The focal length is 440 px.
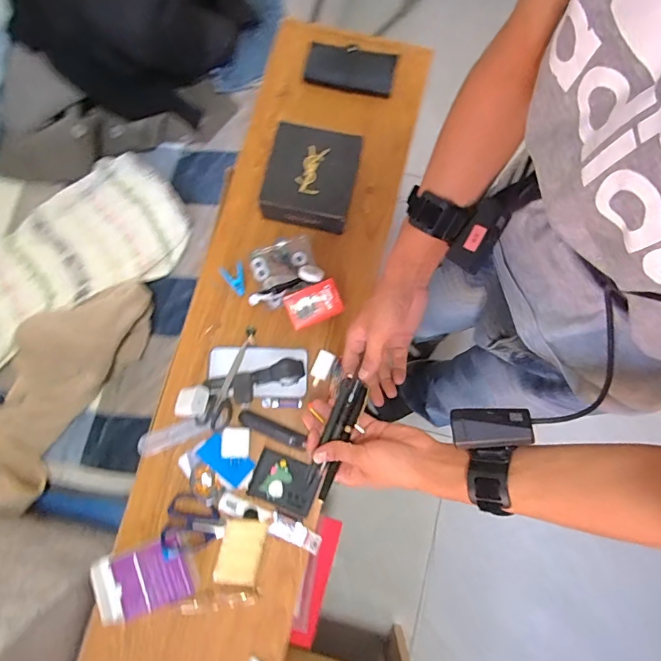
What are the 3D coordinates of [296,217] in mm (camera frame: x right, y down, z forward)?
(-57, -192, 753)

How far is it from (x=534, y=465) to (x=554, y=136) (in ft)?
0.876

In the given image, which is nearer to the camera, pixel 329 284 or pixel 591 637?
pixel 329 284

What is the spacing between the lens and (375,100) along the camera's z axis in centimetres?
82.7

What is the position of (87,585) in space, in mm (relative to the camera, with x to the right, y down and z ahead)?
(-381, 400, 696)

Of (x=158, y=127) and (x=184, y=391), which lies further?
(x=158, y=127)

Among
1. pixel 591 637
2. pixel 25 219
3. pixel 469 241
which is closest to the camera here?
pixel 469 241

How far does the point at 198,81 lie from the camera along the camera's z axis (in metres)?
1.049

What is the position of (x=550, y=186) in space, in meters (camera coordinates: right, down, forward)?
(0.154, -0.101, 0.312)

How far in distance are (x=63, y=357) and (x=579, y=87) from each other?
88.2cm

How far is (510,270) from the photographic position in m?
0.460

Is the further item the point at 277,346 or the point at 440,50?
the point at 440,50

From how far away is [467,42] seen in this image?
1.611 metres

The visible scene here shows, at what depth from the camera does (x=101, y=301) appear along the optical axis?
2.874 ft

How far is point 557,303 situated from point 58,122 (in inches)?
41.78

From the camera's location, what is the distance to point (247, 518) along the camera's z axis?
69.5 cm

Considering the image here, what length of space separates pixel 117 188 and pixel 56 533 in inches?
27.90

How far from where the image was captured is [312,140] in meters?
0.741

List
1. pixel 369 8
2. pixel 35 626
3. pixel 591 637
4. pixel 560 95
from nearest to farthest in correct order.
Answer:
pixel 560 95 < pixel 35 626 < pixel 591 637 < pixel 369 8

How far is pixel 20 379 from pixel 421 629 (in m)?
1.264

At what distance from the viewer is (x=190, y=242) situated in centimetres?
96.2

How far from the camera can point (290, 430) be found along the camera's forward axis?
0.718 metres

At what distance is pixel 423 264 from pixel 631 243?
231 millimetres
